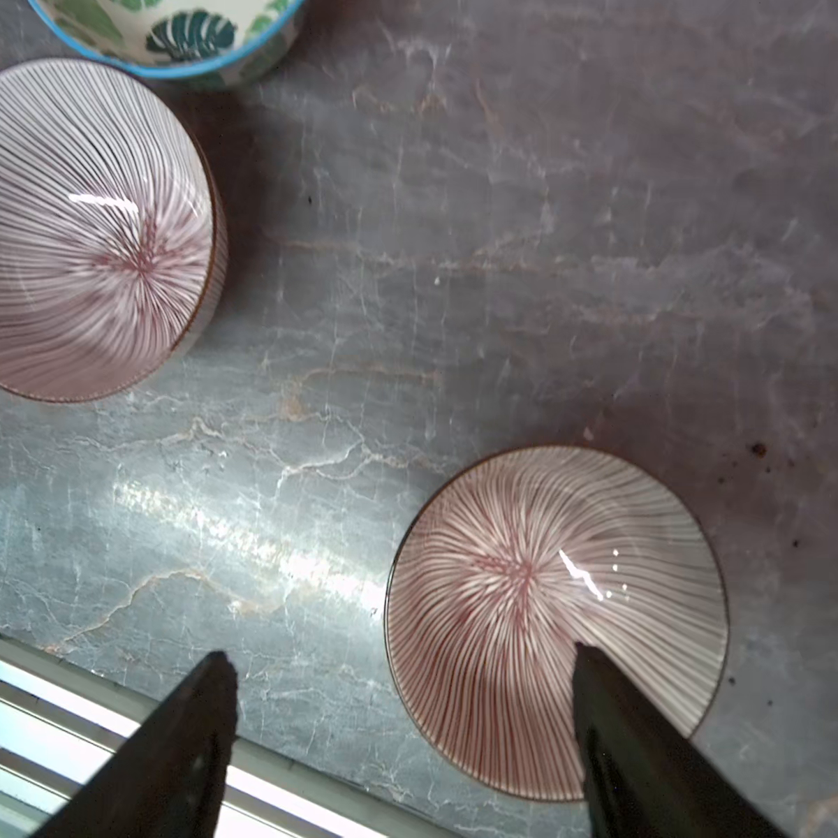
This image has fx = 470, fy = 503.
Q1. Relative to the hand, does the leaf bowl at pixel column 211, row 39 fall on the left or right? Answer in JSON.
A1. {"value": "left"}

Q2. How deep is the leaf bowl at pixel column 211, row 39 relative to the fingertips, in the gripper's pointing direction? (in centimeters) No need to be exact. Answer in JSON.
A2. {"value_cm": 19}

